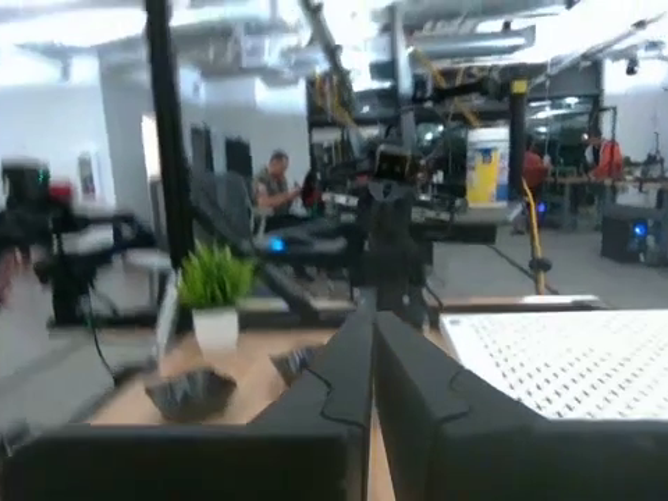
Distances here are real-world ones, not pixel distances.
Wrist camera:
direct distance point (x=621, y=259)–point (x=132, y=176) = 16.9 feet
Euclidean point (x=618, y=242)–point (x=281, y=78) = 12.7 feet
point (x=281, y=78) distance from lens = 15.8 feet
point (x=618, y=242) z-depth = 15.1 feet
